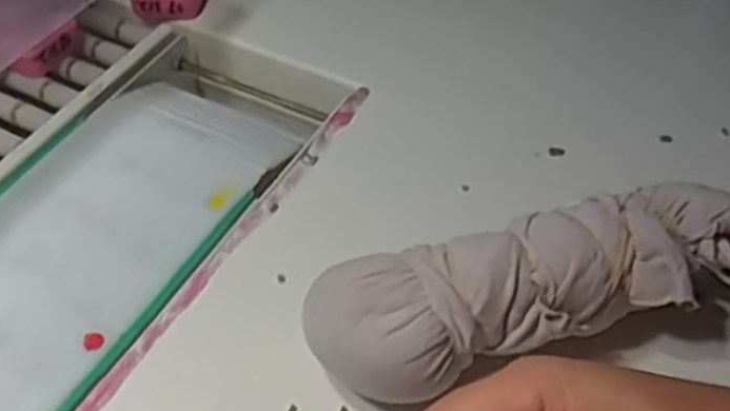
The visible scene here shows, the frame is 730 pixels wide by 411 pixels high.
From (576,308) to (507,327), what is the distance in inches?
1.23

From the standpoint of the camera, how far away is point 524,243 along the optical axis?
13.59 inches

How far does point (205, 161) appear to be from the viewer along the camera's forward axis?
44.4cm

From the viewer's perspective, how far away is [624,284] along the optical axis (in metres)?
0.35

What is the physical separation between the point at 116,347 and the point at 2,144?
16.9 centimetres

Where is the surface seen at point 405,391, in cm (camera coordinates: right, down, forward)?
(1.6, 7.5, 33.5)

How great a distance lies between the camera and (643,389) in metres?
0.25

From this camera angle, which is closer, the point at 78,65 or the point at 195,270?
the point at 195,270

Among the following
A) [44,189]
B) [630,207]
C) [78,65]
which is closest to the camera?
[630,207]

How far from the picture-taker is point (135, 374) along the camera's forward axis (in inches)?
14.53

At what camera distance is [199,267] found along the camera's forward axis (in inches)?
15.98

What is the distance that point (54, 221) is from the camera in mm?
409

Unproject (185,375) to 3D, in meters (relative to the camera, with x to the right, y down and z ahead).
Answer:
(-0.081, 0.077, 0.367)

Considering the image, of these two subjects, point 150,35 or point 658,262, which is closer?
point 658,262

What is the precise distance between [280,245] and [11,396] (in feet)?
0.47

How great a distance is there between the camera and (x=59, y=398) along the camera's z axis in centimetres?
35.3

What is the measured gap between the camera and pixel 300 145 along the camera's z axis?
46.6 cm

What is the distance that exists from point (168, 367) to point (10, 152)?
179mm

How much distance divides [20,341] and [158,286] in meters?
0.07

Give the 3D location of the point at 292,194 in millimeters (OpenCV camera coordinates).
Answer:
(-40, -6, 445)

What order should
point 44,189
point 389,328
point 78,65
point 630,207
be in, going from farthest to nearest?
point 78,65 → point 44,189 → point 630,207 → point 389,328

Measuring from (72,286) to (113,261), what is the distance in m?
0.02

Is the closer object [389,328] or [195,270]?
[389,328]
